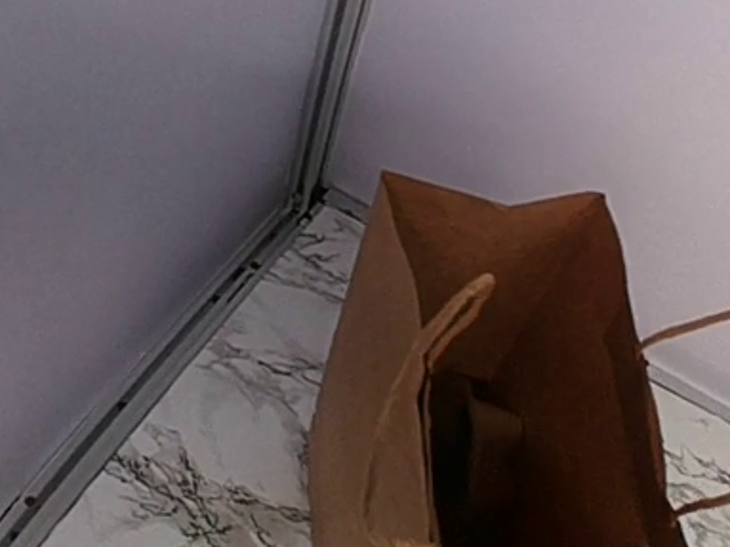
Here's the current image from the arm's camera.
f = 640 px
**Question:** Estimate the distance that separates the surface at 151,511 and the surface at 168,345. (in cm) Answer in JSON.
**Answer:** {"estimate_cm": 15.9}

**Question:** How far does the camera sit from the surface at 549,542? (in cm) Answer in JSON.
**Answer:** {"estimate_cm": 33.7}

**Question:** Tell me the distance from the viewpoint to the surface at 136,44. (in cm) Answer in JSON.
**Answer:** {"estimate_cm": 35.4}

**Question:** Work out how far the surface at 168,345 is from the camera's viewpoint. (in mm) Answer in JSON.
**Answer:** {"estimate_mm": 566}

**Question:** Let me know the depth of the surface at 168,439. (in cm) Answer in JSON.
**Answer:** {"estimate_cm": 50.3}

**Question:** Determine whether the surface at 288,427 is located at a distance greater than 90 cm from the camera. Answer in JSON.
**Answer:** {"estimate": false}

